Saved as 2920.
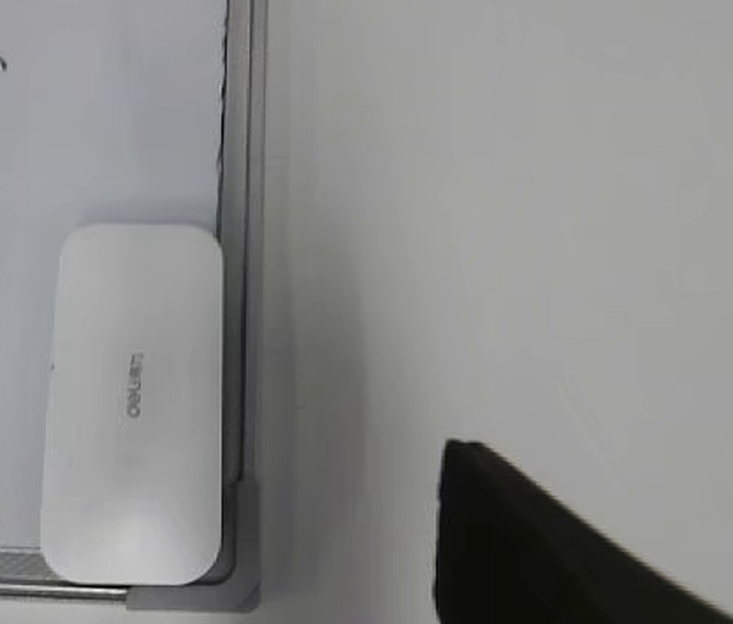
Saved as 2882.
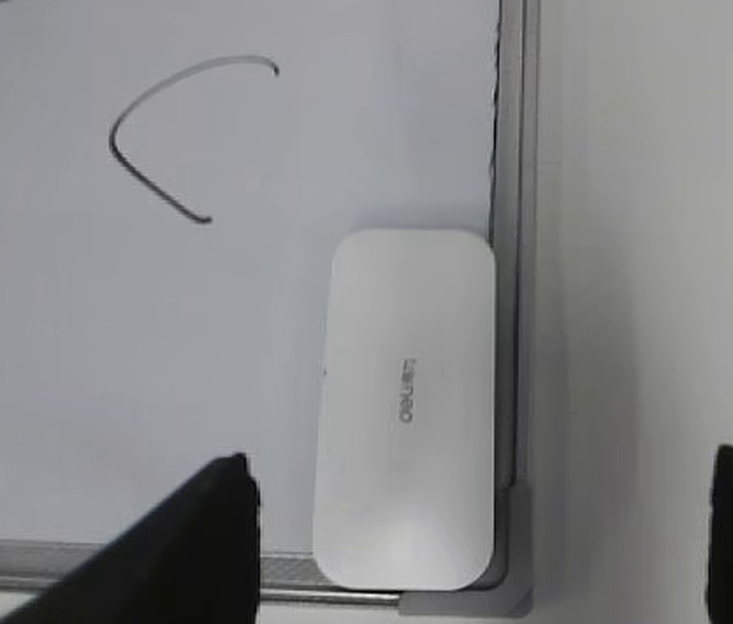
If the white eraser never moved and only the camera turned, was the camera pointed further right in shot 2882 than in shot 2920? no
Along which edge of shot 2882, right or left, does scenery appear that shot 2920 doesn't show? left
